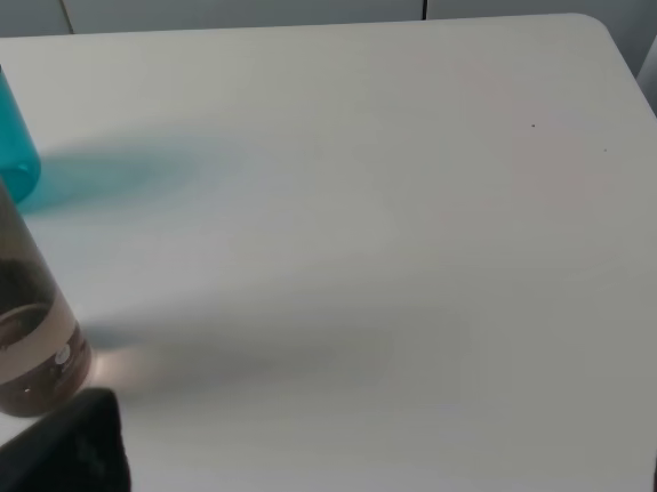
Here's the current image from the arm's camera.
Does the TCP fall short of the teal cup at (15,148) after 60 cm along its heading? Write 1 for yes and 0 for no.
0
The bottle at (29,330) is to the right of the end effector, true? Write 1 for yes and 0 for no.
0
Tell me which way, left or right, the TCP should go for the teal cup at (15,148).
The side of the gripper that the teal cup at (15,148) is on is the left.
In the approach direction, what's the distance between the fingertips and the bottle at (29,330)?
Moving straight along its axis, the tool tip reaches the level of the bottle at (29,330) after 0.202 m.
